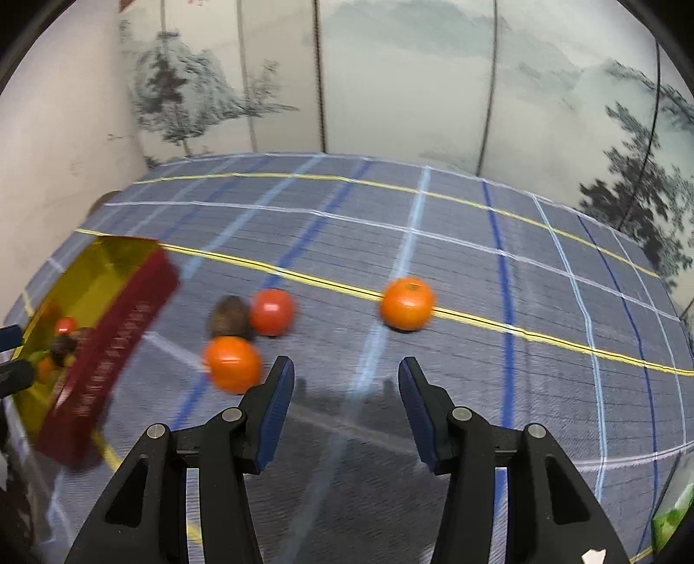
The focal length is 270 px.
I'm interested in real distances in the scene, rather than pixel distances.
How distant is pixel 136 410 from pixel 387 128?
33.03 inches

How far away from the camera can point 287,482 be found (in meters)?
0.123

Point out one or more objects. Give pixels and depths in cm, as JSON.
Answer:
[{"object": "blue checked cloth", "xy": [477, 260], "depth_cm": 24.8}, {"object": "red tomato", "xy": [272, 311], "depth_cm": 18.0}, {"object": "brown fruit", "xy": [230, 321], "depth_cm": 17.0}]

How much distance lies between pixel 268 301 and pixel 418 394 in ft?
0.419

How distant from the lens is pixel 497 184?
0.390 meters

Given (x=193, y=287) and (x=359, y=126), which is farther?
(x=359, y=126)

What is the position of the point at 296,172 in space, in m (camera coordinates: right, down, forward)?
(-0.083, -0.208, 0.416)

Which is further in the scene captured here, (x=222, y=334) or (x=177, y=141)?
(x=177, y=141)

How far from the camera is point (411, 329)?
18.4cm

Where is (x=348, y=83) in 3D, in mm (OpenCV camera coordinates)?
(12, -617, 599)

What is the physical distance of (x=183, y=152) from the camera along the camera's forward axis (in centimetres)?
117.0

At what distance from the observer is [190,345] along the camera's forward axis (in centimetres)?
18.7

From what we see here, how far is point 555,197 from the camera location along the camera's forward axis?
0.553 m

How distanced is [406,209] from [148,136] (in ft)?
5.890

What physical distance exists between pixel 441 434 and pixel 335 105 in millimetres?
860

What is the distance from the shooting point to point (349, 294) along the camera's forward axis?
0.221 meters

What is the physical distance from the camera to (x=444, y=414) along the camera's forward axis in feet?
0.247

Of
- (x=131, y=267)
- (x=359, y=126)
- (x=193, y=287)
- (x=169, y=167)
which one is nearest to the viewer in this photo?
(x=193, y=287)
